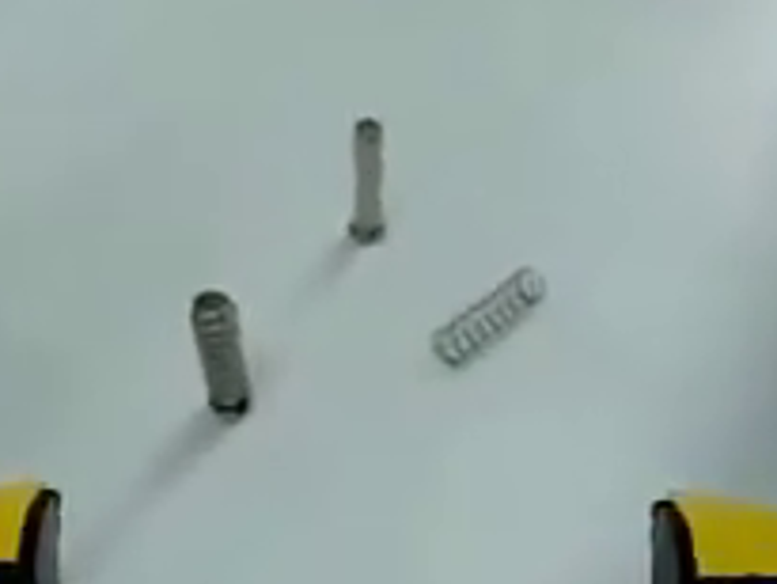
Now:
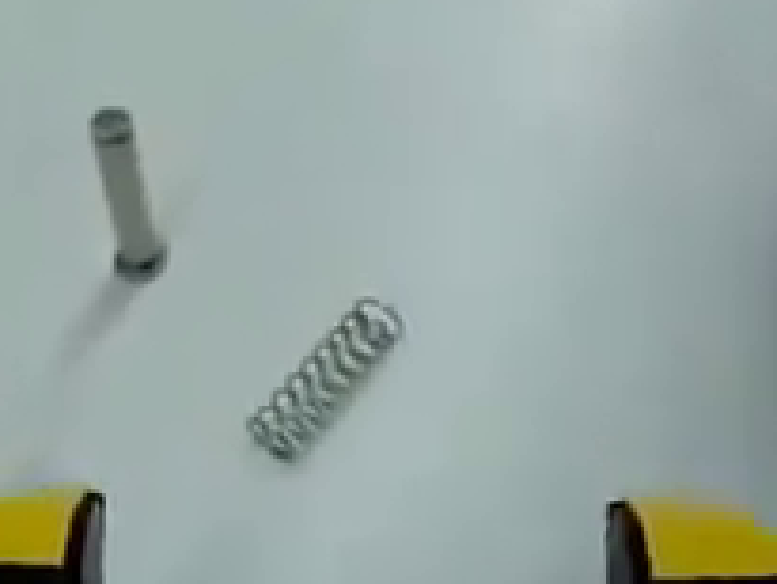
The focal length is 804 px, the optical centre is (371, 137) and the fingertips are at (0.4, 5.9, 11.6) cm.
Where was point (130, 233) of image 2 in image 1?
[364, 208]
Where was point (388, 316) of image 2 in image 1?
[538, 282]
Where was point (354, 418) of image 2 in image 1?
[508, 345]
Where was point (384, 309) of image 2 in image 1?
[537, 277]
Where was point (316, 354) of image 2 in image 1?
[486, 300]
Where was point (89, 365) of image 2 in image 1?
[320, 297]
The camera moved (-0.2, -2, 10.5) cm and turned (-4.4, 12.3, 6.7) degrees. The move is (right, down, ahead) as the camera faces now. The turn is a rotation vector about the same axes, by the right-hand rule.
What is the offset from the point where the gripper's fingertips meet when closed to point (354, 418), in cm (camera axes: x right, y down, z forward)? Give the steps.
Same point in image 1: (508, 345)
Lens distortion: small
Corrected for the turn = (508, 345) rotated by (4.4, -12.3, -6.7) degrees = (353, 271)
Shift in y = 271 - 418 = -147 px
Pixels from centre = 271 - 137 = 134 px
Depth = (focal length * move down - pixels from centre * move ahead) / shift = (804 * (-2) - 134 * 10.5) / (-147) = (-1608 - 1407) / (-147) = -3015 / (-147) = 20.5 cm
Right of the camera: about -0.4 cm
Down from the camera: about 7.5 cm
From the fingertips = (right, down, depth) - fingertips = (-0.4, 7.5, 20.5) - (0.4, 5.9, 11.6) = (-0.8, 1.6, 8.9) cm
Between the fingers? no
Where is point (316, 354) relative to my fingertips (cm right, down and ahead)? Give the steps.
Same point in image 1: (486, 300)
Lens distortion: small
Corrected for the turn = (486, 300) rotated by (4.4, -12.3, -6.7) degrees = (327, 231)
Shift in y = 231 - 354 = -123 px
Pixels from centre = 231 - 137 = 94 px
Depth = (focal length * move down - pixels from centre * move ahead) / shift = (804 * (-2) - 94 * 10.5) / (-123) = (-1608 - 987) / (-123) = -2595 / (-123) = 21.1 cm
Right of the camera = (x - centre x) * depth / focal length = (316 - 371) * 21.1 / 804 = -1.4 cm
Down from the camera = (y - centre y) * depth / focal length = (354 - 137) * 21.1 / 804 = 5.7 cm
From the fingertips = (right, down, depth) - fingertips = (-1.4, 5.7, 21.1) - (0.4, 5.9, 11.6) = (-1.8, -0.2, 9.5) cm
Between the fingers? no
